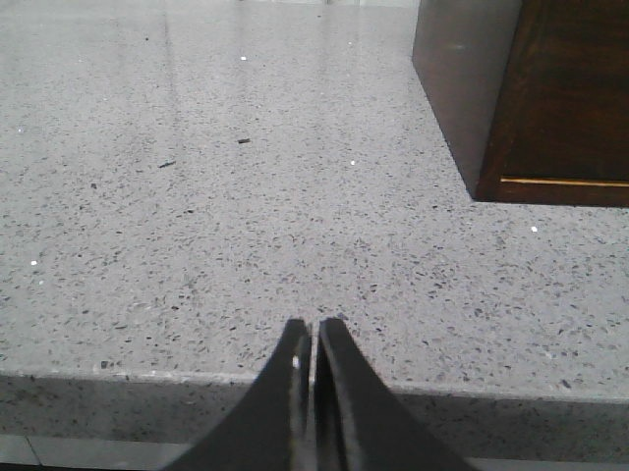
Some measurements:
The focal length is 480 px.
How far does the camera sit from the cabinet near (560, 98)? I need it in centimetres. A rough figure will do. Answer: 22 centimetres
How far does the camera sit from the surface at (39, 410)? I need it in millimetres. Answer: 169 millimetres
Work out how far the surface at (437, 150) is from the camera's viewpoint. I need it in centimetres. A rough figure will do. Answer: 31 centimetres
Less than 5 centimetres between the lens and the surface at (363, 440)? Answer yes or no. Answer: no
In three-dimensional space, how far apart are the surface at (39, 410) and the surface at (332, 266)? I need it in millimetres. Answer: 120 millimetres
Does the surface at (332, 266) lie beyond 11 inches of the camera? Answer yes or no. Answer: no
